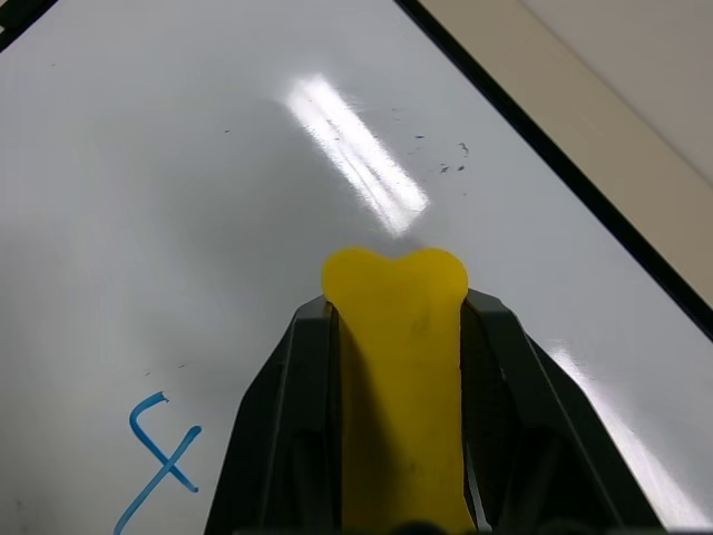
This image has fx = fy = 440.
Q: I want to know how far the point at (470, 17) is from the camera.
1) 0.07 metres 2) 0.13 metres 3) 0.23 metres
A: 2
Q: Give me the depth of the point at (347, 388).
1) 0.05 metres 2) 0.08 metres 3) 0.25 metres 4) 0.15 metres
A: 2
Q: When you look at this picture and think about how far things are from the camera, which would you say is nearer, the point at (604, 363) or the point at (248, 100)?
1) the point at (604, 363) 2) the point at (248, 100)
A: 1
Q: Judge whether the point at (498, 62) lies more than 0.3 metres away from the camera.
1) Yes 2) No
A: 2
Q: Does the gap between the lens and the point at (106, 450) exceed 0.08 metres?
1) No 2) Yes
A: 2
